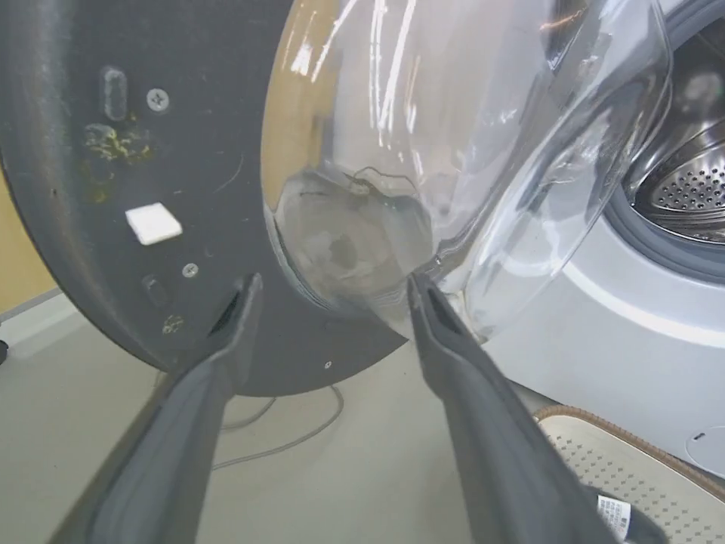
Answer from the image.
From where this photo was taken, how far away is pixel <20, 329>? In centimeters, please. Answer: About 72.1 cm.
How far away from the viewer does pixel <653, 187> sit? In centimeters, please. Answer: About 74.1 cm.
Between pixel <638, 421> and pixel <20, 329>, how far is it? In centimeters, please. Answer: About 117.6 cm.
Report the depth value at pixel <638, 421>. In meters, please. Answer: About 0.588 m.
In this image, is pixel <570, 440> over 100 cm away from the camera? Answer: No.
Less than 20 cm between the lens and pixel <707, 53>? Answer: No.
